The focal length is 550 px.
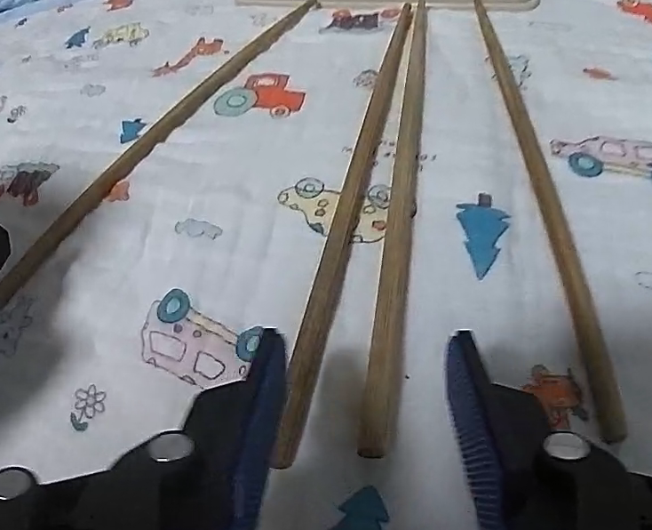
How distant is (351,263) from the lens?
17.6 cm

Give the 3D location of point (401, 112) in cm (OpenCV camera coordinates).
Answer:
(3.0, -6.2, 21.6)

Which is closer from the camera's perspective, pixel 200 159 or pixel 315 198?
pixel 315 198

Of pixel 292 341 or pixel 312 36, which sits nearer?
pixel 292 341

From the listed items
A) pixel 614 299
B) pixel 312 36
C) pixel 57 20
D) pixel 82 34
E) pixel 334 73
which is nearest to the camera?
pixel 614 299

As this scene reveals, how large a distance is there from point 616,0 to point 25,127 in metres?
0.355

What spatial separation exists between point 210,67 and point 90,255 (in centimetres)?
12.9

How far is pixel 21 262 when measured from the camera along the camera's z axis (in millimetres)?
208

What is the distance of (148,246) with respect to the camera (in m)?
0.200

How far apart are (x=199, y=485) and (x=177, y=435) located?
10 mm

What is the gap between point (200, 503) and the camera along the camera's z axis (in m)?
0.073

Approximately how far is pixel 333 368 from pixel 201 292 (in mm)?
55

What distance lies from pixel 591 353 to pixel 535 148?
0.084 metres

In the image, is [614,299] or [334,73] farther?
[334,73]

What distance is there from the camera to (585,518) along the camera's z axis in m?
0.062

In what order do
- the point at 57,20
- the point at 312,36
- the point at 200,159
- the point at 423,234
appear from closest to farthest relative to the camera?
the point at 423,234, the point at 200,159, the point at 312,36, the point at 57,20

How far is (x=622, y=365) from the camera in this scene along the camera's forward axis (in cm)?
13.6

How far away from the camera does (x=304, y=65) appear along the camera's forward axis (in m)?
0.259

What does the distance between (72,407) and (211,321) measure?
56 mm

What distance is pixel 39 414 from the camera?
6.37 inches

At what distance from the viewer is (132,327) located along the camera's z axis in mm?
178

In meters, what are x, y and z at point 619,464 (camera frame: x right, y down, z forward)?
(0.044, 0.032, 0.071)

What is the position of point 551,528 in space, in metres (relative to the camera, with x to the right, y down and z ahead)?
(0.030, 0.038, 0.065)
